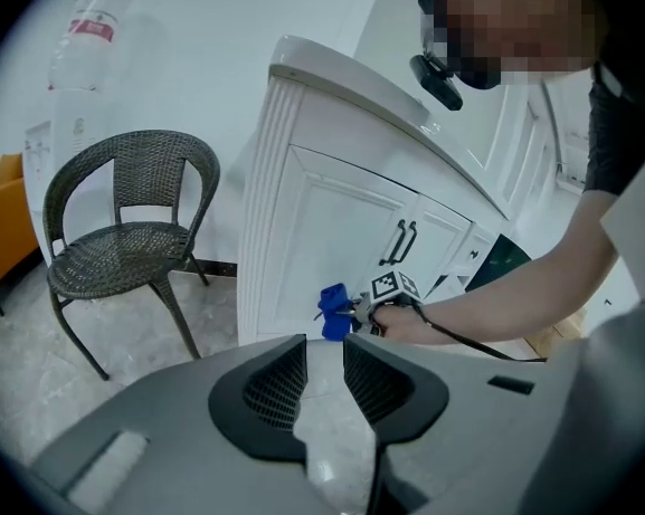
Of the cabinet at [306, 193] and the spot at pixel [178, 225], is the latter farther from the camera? yes
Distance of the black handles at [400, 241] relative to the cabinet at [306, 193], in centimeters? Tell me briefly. Approximately 24.4 cm.
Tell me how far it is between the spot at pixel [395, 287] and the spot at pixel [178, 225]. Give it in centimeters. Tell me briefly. 69.2 cm or so.
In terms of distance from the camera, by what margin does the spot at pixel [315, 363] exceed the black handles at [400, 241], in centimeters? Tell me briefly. Around 22.6 cm, I think.
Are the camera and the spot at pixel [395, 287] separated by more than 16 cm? yes
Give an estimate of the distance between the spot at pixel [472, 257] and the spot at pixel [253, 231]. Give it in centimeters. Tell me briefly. Roughly 79.2 cm.
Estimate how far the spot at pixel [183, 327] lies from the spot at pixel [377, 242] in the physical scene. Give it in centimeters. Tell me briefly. Best guess: 50.7 cm.
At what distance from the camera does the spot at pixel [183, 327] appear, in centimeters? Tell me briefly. 32.7 cm or so.
